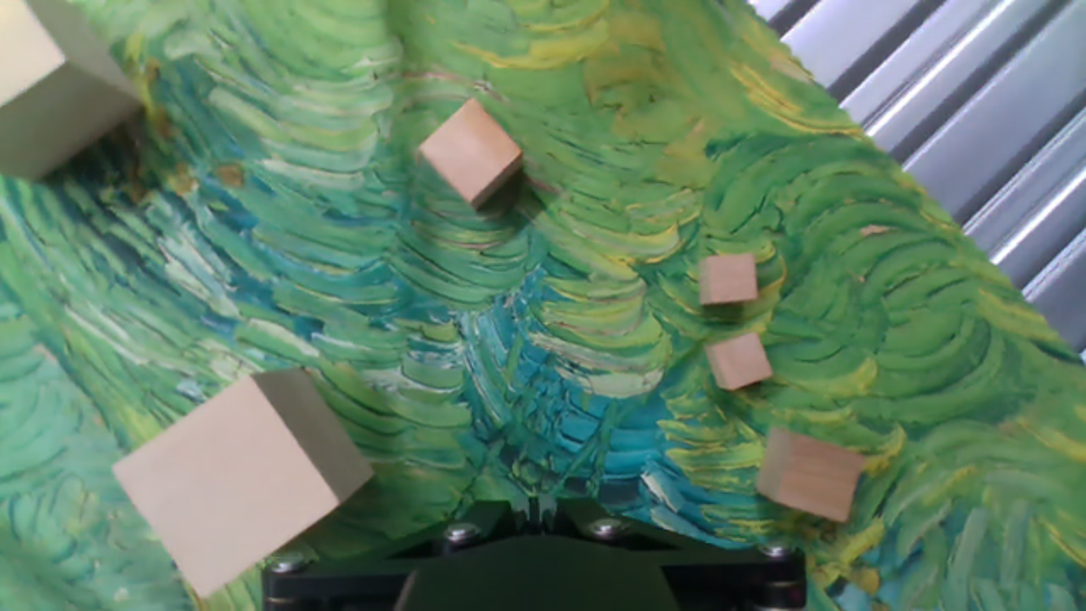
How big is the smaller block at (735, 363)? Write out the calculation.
Real size: about 2.2 cm
Opposite edges: (713, 371), (764, 353)
Apparent size = sqrt((764 - 713)^2 + (371 - 353)^2) = 54 px
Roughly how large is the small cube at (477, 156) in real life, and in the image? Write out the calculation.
Real size: about 3.2 cm
Opposite edges: (445, 123), (502, 181)
Apparent size = sqrt((502 - 445)^2 + (181 - 123)^2) = 81 px
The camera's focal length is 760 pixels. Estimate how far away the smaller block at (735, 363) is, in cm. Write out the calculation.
Distance from the camera = focal length * real size / apparent size = 760 * 2.2 / 54 = 31.0 cm
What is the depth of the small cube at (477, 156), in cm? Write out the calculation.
Distance from the camera = focal length * real size / apparent size = 760 * 3.2 / 81 = 30.0 cm
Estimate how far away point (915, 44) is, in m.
0.345
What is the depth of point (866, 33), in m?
0.344
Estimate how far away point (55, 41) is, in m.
0.281
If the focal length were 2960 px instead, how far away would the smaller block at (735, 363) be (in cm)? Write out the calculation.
Distance from the camera = focal length * real size / apparent size = 2960 * 2.2 / 54 = 120.6 cm
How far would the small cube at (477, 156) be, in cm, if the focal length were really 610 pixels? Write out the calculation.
Distance from the camera = focal length * real size / apparent size = 610 * 3.2 / 81 = 24.1 cm
